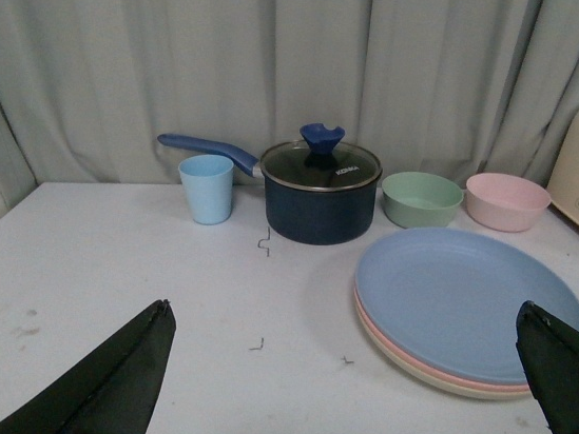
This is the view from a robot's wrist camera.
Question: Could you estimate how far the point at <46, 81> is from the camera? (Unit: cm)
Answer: 59.6 centimetres.

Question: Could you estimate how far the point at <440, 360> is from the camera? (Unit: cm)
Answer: 39.2 centimetres.

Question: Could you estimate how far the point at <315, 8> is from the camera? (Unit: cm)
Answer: 53.7 centimetres.

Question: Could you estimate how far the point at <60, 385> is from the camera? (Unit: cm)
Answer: 7.2 centimetres.

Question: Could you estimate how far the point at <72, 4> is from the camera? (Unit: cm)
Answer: 53.9 centimetres.

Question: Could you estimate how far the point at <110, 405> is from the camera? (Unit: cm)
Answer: 7.4 centimetres.

